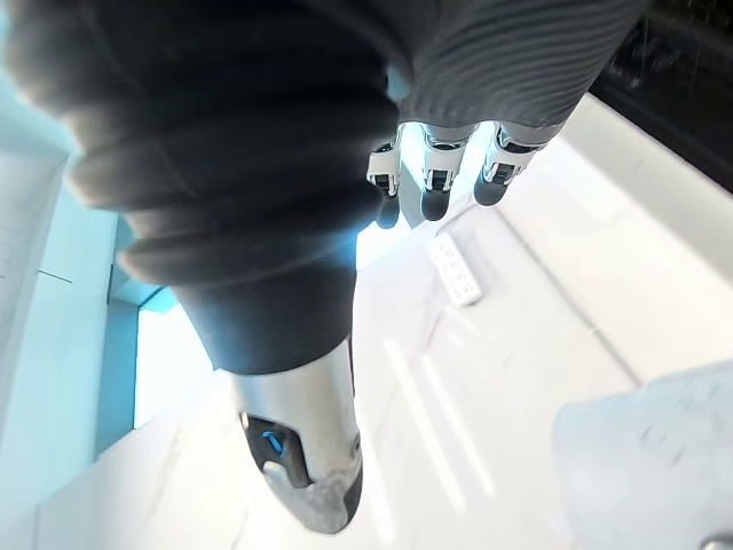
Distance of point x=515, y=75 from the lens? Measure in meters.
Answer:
Somewhere near 0.083 meters.
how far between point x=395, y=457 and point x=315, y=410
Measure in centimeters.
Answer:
Roughly 63.0 centimeters.
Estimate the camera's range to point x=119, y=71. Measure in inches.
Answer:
1.6 inches, roughly.
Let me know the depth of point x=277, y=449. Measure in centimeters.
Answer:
About 7.1 centimeters from the camera.
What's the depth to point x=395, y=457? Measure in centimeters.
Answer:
It's roughly 62.9 centimeters from the lens.
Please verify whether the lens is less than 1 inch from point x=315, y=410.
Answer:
no
